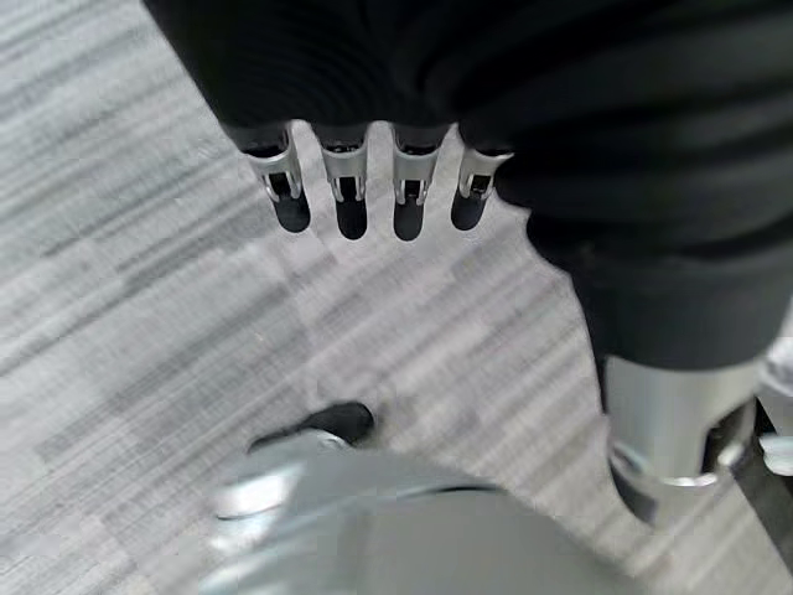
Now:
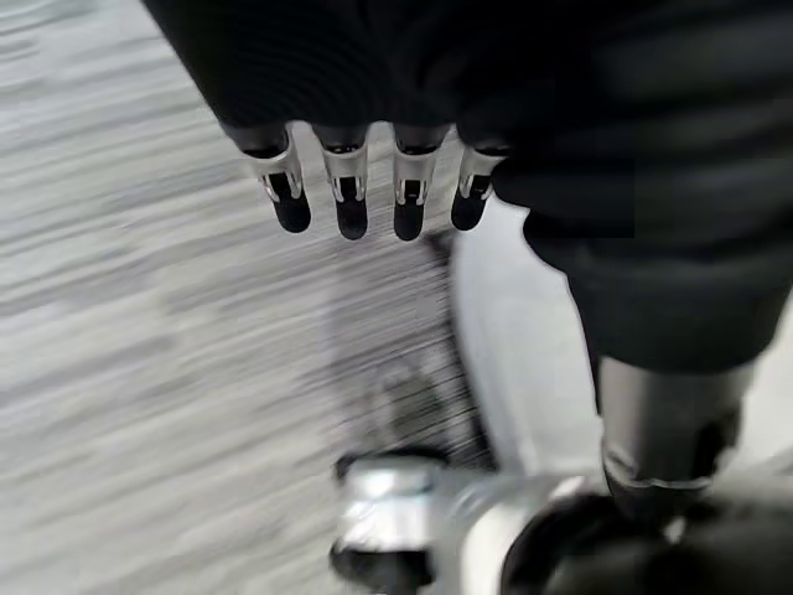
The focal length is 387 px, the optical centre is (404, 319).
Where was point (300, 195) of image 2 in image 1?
on the gripper
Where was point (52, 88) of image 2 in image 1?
[139, 38]
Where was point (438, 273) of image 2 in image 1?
hidden
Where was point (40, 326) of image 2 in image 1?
[198, 273]
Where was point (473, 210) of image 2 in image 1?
on the gripper
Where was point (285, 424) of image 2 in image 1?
[446, 321]
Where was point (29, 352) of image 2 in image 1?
[195, 300]
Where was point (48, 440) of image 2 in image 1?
[238, 379]
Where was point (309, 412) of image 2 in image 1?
[463, 306]
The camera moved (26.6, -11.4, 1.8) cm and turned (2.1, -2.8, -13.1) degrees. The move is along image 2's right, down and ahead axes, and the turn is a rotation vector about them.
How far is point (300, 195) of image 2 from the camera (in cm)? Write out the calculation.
Same point in image 1: it moves with the camera, so can't triangulate
Depth by eye ≈ 17.6 cm
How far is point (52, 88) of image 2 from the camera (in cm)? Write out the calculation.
Same point in image 1: (139, 38)
Lens distortion: small
Without the rotation = (139, 38) rotated by (-2.1, 2.8, 13.1) degrees = (237, 19)
Disparity in x = 237 - 52 = 185 px
Pixels from centre = 237 - 404 = -167 px
Depth = (focal length × move right - pixels from centre × move ahead) / disparity = (387 × 26.6 - (-167) × 1.8) / 185 = (10294.2 - (-300.6)) / 185 = 10594.8 / 185 = 57.3 cm
